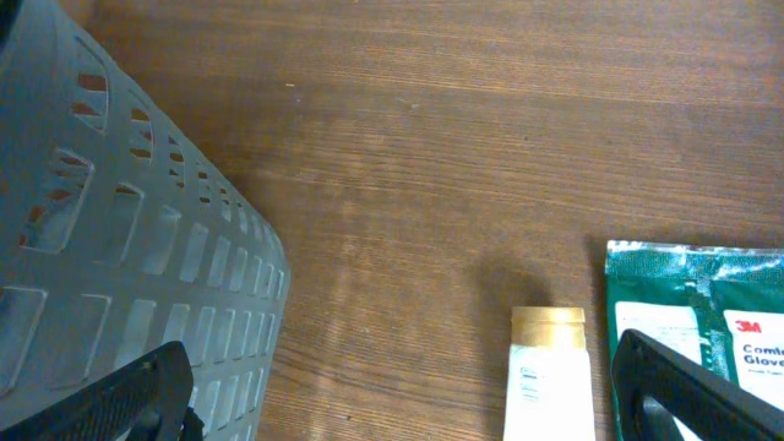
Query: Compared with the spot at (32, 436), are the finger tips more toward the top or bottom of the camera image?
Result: The finger tips are nearer the top of the camera image than the spot at (32, 436).
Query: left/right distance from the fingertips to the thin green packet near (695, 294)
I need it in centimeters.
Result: It comes to 21.5 centimeters right.
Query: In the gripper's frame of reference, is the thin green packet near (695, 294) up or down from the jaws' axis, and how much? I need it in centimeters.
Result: Move 9.7 centimeters down.
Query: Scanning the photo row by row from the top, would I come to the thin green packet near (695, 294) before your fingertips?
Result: Yes.
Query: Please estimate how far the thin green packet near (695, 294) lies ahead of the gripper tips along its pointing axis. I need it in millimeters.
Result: 158 millimeters in the pointing direction.
